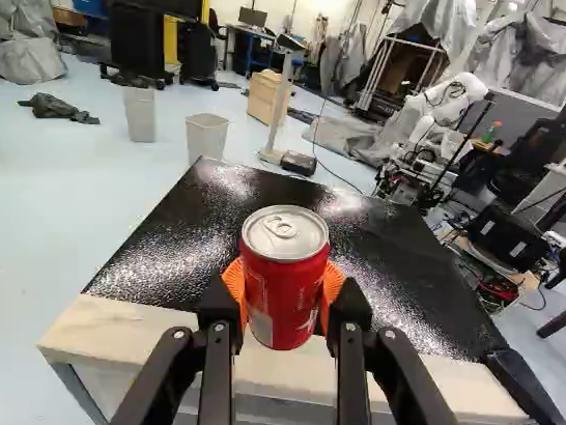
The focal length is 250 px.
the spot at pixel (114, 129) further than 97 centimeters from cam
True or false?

true

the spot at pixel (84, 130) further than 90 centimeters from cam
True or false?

true

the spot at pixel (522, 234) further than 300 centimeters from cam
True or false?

false

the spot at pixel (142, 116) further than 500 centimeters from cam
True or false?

false

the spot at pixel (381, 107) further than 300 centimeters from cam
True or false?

true

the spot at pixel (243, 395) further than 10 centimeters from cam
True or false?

true

